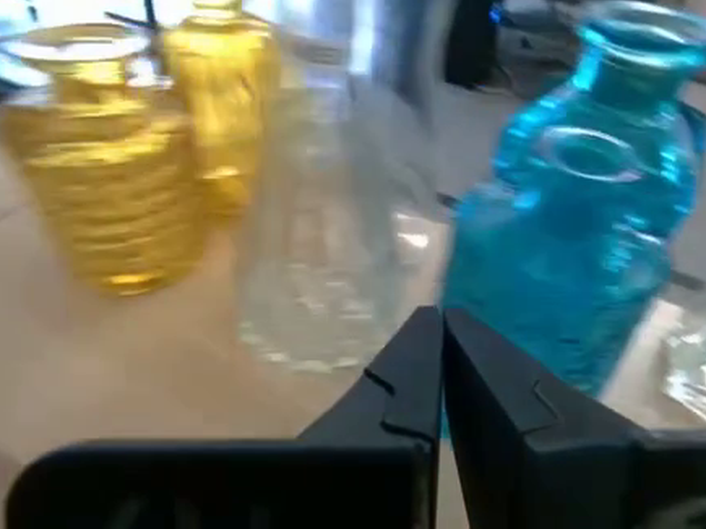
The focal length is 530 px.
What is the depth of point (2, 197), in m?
0.351
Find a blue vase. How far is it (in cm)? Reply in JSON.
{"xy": [570, 221], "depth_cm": 14.7}
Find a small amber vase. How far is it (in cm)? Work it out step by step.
Location: (98, 133)
Opposite edges: (45, 29), (171, 281)
Size in pixels = √((171 - 45)² + (281 - 29)²) = 282 px
True size ≈ 10.9 cm
Distance = focal length × true size / size in pixels = 530 × 10.9 / 282 = 20.5 cm
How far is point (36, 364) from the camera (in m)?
0.200
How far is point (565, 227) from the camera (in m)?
0.148
